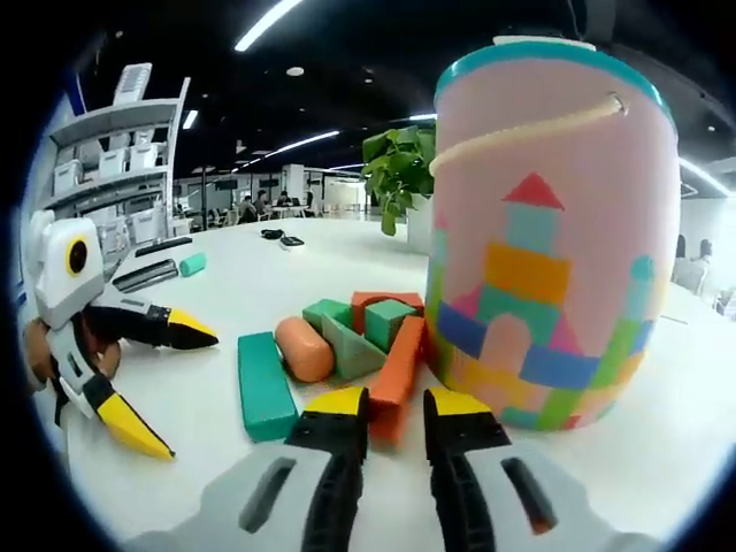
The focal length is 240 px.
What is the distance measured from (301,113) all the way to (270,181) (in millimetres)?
2281

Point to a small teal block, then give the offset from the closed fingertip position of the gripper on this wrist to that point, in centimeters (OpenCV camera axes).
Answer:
(192, 266), offset (-36.3, -8.3, 20.3)

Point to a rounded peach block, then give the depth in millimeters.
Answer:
(305, 349), 130 millimeters

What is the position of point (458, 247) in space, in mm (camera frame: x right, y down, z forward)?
(37, -18, 122)

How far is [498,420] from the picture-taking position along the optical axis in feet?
0.360

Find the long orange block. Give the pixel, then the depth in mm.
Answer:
[397, 369], 116 mm

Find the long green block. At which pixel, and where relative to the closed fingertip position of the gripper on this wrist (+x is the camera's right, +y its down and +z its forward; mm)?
(263, 386), offset (-79, 3, -16)

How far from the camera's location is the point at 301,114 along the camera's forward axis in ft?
10.870

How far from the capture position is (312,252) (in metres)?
0.495

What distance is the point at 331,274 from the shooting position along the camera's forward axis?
0.354 metres

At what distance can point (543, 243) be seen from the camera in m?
0.082

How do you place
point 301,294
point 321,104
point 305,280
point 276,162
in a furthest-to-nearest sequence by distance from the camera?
point 276,162
point 321,104
point 305,280
point 301,294

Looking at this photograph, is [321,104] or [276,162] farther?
[276,162]

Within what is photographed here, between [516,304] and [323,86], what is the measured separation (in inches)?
151.41

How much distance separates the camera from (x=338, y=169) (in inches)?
207.87

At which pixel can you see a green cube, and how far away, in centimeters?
[388, 320], 16.6 centimeters

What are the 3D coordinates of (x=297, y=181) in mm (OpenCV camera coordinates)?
(-2160, -2396, 5142)

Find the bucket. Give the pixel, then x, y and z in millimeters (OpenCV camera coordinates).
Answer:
(553,242), at (65, -15, 78)

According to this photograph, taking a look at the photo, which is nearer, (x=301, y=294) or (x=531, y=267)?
(x=531, y=267)

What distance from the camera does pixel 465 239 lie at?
11.7 centimetres

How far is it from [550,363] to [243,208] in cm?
625.1

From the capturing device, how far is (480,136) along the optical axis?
0.308 ft

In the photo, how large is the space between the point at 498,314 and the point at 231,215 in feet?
20.833
